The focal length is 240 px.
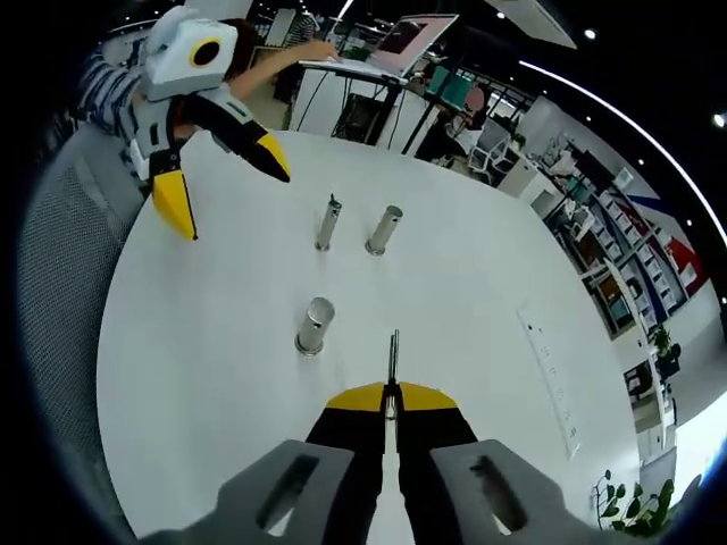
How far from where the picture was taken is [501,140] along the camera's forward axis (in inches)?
77.08

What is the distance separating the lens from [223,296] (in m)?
0.194

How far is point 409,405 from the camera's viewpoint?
3.39 inches

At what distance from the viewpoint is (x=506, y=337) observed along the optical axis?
315 mm

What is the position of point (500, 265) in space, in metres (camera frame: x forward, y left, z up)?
(0.429, -0.240, 0.024)

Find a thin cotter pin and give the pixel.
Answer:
(393,361)

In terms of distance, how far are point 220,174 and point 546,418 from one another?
62.5 cm

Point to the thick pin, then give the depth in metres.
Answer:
(315, 325), 0.159 metres

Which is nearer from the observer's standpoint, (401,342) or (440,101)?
(401,342)

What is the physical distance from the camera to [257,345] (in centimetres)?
18.5

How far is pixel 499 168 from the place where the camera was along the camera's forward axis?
2895 mm

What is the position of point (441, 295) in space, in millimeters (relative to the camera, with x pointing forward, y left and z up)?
(310, -84, -24)

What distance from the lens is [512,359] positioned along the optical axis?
295 mm

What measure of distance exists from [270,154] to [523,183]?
3.364 meters

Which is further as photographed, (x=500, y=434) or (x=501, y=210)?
(x=501, y=210)

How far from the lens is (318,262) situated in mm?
264

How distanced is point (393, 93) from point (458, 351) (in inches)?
29.10

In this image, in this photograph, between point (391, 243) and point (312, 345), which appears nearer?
point (312, 345)

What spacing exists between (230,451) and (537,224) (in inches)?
40.44
